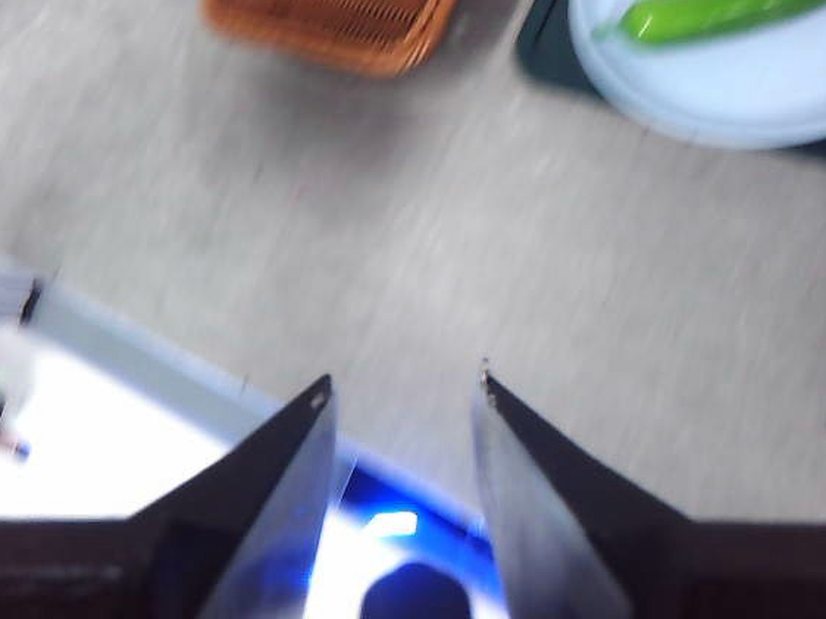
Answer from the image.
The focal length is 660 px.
With the picture turned half a revolution, where would the gripper lie relative to the pepper near (x=673, y=16), right or left?

Right.

To centre the plate near (x=773, y=86) in the shot, which way should the camera pan, left or right?

Right.

If this photo were flipped top to bottom, which half would the part of the dark tray near (x=546, y=49) appear in, right or left?

Right.

Would shifting the gripper to the left, as the camera sees it, shrink its sideways misalignment with the pepper near (x=673, y=16)?

No.

